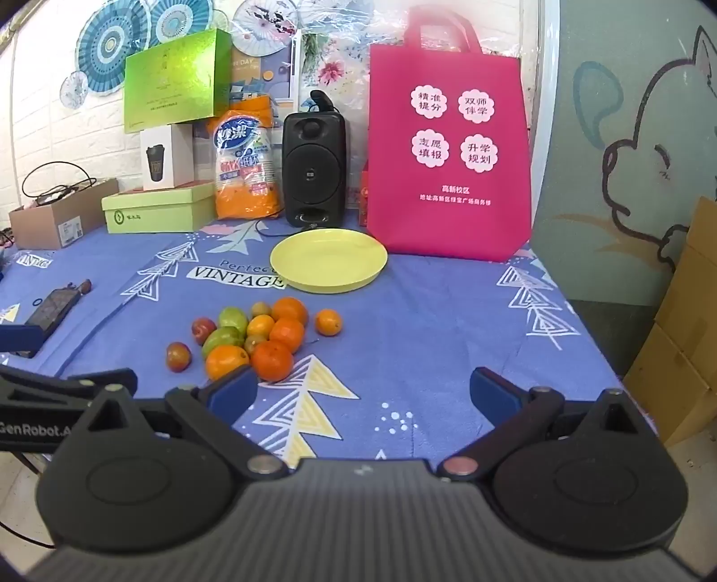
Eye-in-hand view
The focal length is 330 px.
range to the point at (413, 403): 293 mm
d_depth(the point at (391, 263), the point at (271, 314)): 156 mm
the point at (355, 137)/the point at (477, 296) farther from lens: the point at (355, 137)
